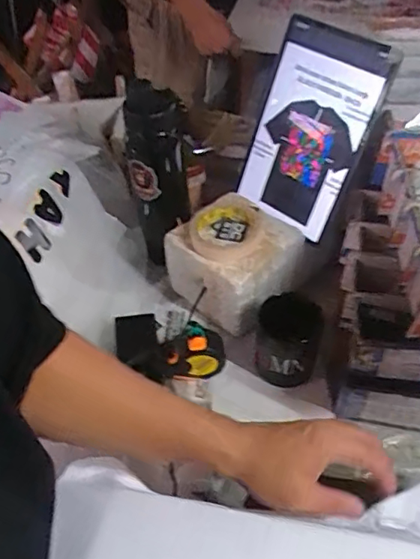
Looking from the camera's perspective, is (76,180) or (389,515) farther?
(76,180)

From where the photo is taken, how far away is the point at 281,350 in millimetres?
633

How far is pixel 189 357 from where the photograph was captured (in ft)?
2.133

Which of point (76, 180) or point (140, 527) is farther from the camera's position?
point (76, 180)

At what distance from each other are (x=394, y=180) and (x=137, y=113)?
1.074ft

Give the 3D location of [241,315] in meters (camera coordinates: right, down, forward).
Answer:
(0.042, 0.048, 0.702)

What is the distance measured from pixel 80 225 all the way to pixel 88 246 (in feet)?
0.100

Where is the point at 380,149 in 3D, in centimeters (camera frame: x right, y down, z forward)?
(20.8, -15.7, 65.9)

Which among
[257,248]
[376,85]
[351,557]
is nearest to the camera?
[351,557]

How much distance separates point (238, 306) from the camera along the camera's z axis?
2.281 feet

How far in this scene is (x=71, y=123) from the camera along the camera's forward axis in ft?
3.294

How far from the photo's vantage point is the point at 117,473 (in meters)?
0.505

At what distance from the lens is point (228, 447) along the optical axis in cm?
43.4

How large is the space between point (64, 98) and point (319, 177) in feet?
1.883

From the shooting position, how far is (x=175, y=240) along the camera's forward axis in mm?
724

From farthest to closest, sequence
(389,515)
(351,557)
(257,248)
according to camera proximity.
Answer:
(257,248) > (389,515) > (351,557)

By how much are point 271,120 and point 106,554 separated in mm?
575

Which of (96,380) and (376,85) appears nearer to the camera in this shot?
(96,380)

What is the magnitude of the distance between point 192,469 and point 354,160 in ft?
1.445

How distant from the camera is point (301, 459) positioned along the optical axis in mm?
421

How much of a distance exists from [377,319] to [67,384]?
1.089 feet

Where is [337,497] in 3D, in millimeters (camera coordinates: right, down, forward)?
(108, 187, 440)

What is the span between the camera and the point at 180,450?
0.440 metres
